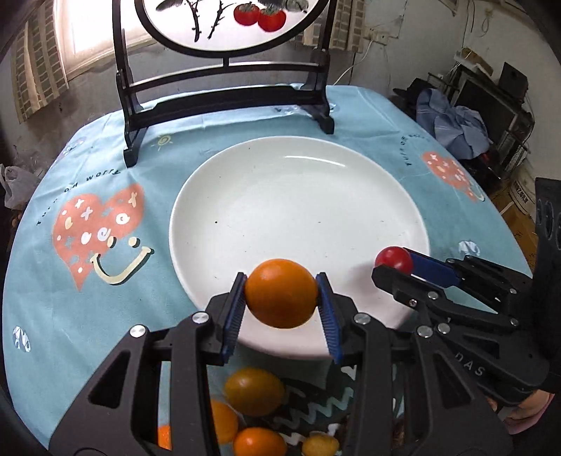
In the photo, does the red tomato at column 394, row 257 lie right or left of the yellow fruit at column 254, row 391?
right
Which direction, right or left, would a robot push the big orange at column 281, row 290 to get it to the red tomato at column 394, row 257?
right
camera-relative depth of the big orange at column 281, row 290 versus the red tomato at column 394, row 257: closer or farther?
closer
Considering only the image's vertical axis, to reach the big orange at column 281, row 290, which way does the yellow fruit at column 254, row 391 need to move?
up
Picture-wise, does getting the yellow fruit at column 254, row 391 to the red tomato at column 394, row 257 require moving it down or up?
up
